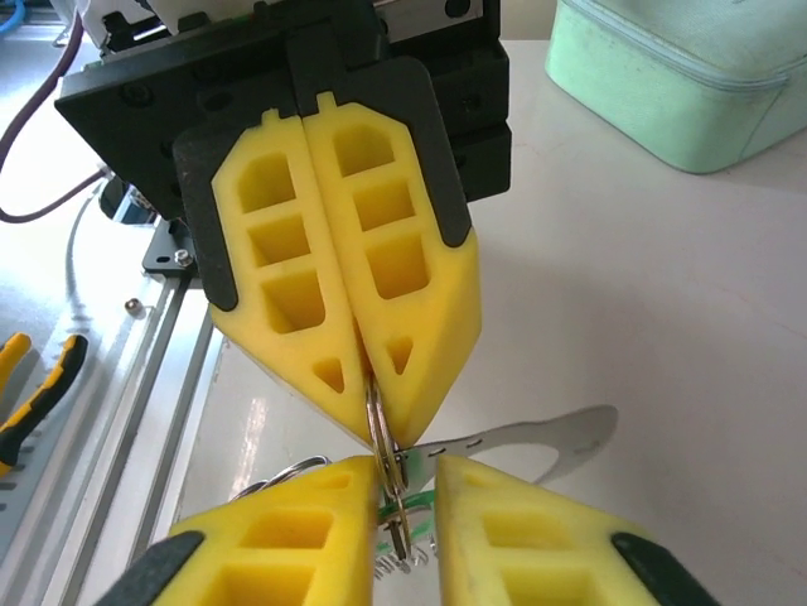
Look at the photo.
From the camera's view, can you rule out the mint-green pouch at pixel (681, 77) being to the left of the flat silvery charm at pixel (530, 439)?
yes
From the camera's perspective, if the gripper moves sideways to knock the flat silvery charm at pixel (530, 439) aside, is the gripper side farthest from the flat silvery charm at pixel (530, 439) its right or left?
left
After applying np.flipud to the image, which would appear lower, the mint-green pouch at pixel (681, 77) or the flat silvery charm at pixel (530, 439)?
the mint-green pouch
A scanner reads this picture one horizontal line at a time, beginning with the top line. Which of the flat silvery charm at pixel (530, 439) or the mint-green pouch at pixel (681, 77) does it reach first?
the mint-green pouch
